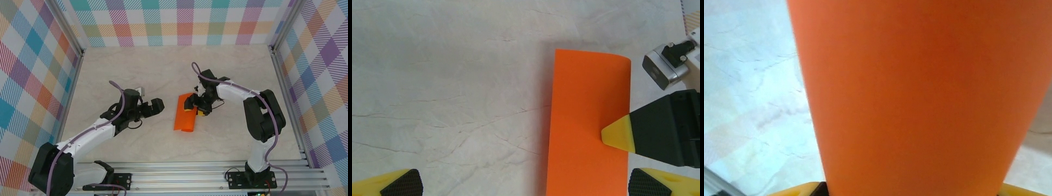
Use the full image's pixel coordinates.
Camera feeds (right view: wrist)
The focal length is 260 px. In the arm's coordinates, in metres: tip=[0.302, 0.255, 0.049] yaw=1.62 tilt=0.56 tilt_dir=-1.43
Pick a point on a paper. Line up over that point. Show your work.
Paper: at (921, 72)
Going straight down, the gripper lands at: (902, 194)
Error right in the picture ~ 0.014 m
Error up in the picture ~ 0.056 m
Picture right, in the arm's axes = (cos(yaw), sin(yaw)) = (cos(1.62), sin(1.62)) = (-0.049, 0.999)
Picture up, in the arm's axes = (-sin(yaw), cos(yaw)) = (-0.999, -0.049)
Move = error right * picture right + error up * picture up = 0.014 * (-0.049, 0.999) + 0.056 * (-0.999, -0.049) = (-0.057, 0.011) m
Target = tip + move = (0.302, 0.255) + (-0.057, 0.011) = (0.245, 0.266) m
Distance to move = sqrt((-0.057)**2 + 0.011**2) = 0.058 m
Lined up before moving (within 0.02 m)? 0.058 >= 0.02, so no
